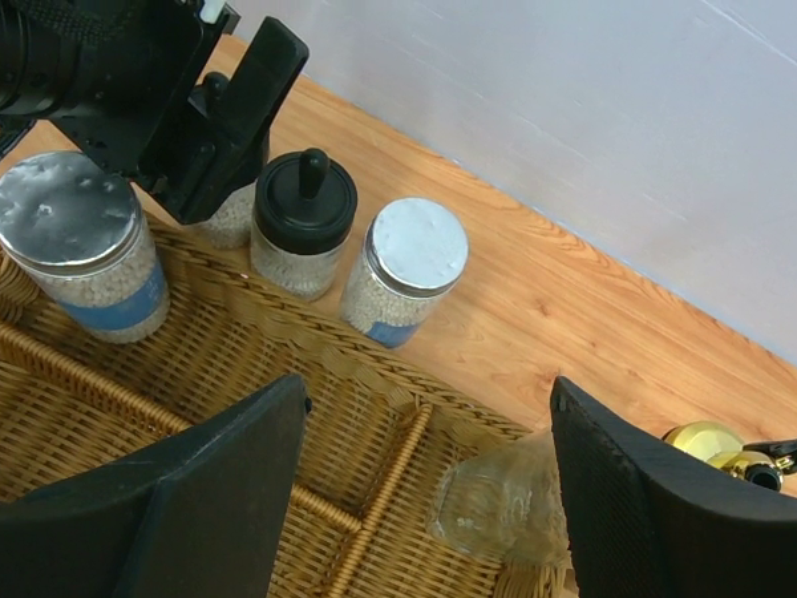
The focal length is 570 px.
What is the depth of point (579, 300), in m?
0.52
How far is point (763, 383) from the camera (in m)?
0.56
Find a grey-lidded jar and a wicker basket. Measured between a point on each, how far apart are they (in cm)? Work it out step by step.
Grey-lidded jar: at (64, 209), depth ~ 25.1 cm
Wicker basket: at (25, 401), depth ~ 35.2 cm
Offset across the image ~ 13.7 cm
Depth offset = 35.2 - 25.1 = 10.1 cm
Distance = sqrt(offset across the image**2 + depth offset**2) = sqrt(13.7**2 + 10.1**2) = 17.0 cm
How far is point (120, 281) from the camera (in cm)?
28.4
